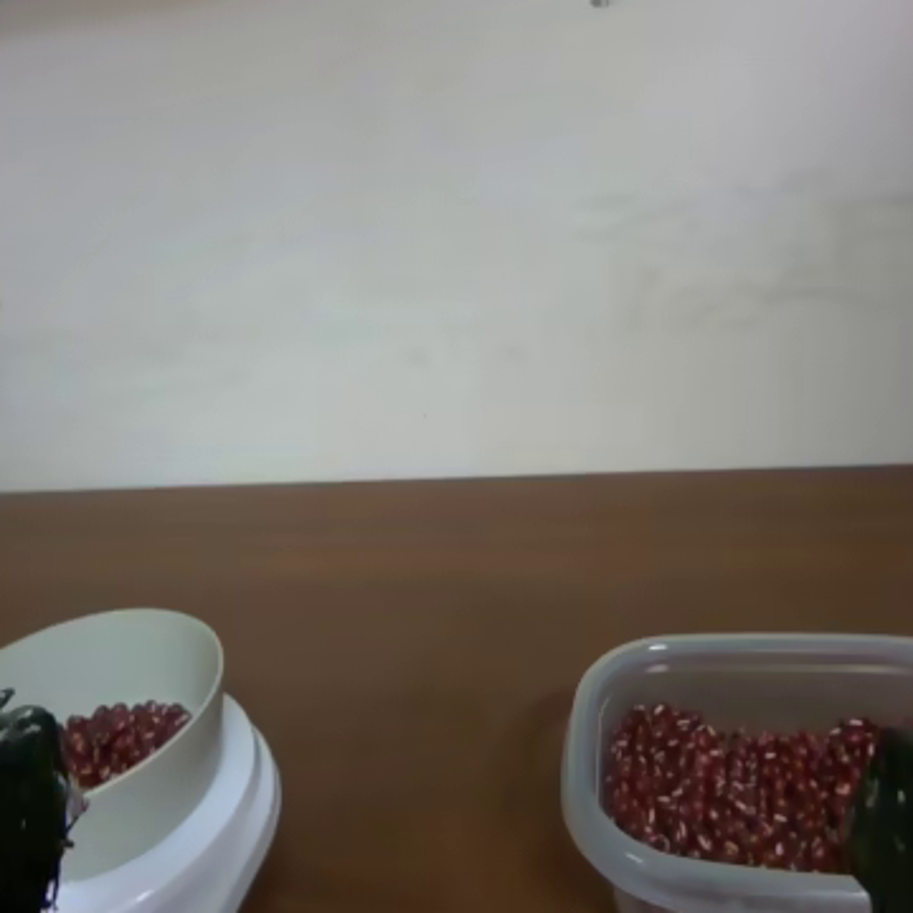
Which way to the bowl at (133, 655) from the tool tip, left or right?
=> Left
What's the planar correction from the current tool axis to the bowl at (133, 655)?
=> Left 0.154m / down 0.165m
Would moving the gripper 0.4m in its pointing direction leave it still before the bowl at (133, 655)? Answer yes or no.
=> No
